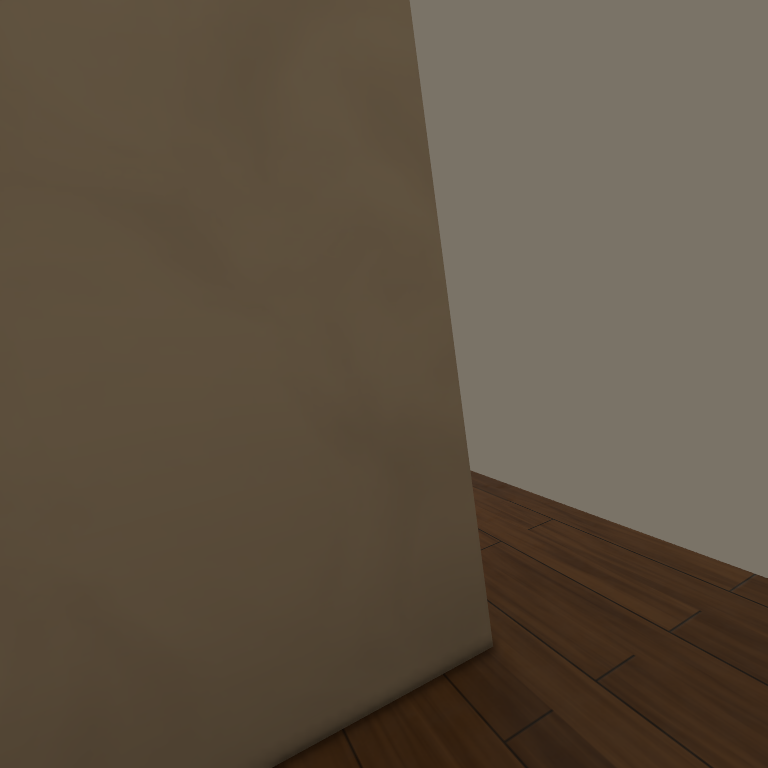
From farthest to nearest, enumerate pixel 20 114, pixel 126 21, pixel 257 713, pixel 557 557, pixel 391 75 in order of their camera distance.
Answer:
pixel 557 557, pixel 391 75, pixel 257 713, pixel 126 21, pixel 20 114

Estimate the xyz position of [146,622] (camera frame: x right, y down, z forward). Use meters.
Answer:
(-0.386, 0.387, 0.735)

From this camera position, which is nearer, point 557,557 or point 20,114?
point 20,114

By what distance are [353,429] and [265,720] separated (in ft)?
1.82

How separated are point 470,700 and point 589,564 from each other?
597 mm

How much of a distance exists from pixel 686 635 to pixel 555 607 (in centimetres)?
28.0

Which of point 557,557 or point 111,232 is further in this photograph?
point 557,557

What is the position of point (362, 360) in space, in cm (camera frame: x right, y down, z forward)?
(-4.2, -4.6, 87.8)

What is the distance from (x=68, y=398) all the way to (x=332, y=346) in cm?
42.3

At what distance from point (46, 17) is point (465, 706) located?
1.36 metres

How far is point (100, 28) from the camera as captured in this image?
66.9 centimetres

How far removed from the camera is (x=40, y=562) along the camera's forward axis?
0.67 metres

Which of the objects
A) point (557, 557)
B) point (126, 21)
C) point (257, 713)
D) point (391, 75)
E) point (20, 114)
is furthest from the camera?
point (557, 557)

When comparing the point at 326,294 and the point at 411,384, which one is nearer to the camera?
the point at 326,294

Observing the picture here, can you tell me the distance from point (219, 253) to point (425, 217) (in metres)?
0.41

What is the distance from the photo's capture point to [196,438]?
75.5cm

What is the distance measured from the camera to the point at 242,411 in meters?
0.79

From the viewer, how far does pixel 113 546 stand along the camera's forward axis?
27.94 inches

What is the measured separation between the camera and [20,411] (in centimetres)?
65.0

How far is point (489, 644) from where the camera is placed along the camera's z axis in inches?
41.48

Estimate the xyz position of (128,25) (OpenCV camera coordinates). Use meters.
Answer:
(-0.386, -0.542, 0.684)

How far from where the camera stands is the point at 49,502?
671 millimetres

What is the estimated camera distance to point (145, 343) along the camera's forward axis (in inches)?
28.15
